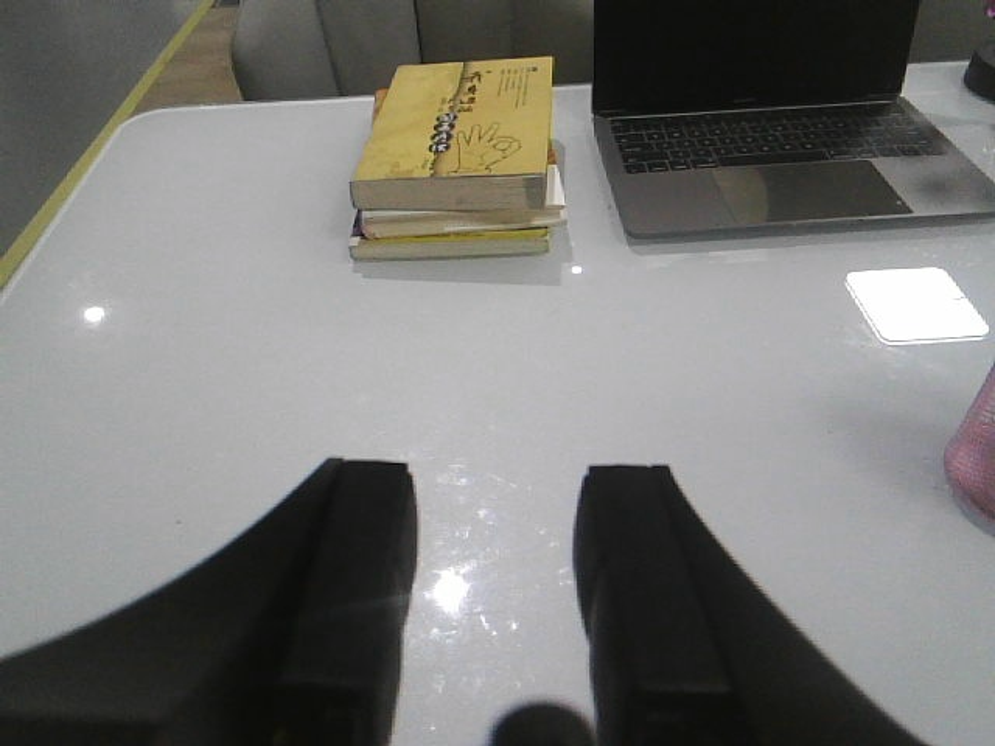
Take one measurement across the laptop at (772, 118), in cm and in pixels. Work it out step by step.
Actual span ≈ 30.3 cm
Edge pixels: (594, 118), (925, 118)
Apparent span = 925 - 594 = 331 px
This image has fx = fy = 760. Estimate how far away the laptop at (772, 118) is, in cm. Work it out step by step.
Distance = focal length * actual span / apparent span = 760 * 30.3 / 331 = 69.6 cm
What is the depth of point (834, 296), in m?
0.54
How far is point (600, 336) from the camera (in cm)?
51.7
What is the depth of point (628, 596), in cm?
8.4
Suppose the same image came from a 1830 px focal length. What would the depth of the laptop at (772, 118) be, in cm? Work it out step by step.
Distance = focal length * actual span / apparent span = 1830 * 30.3 / 331 = 167.5 cm
